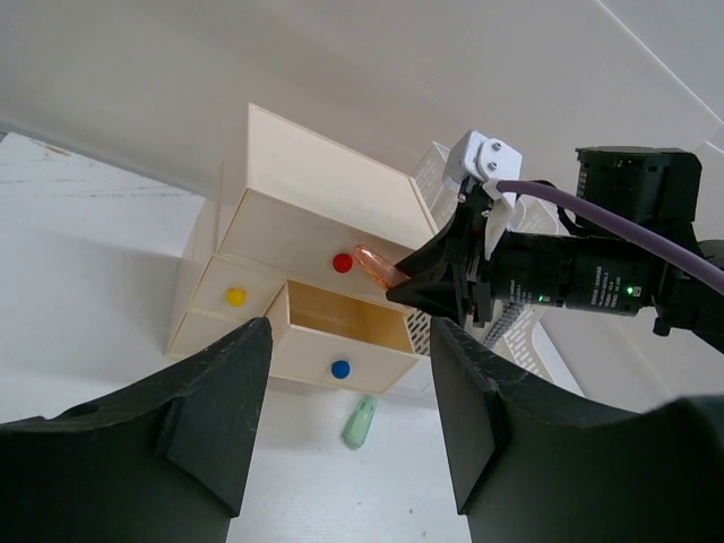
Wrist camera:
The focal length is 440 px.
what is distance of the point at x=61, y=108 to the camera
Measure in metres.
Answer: 0.614 m.
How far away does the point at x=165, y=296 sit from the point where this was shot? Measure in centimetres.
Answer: 54.0 cm.
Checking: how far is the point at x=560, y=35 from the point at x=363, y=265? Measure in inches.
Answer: 21.1 in.
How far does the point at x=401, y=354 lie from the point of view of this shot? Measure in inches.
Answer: 18.0 in.
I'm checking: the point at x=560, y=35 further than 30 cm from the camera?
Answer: Yes.
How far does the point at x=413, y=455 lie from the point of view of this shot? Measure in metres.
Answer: 0.576 m.
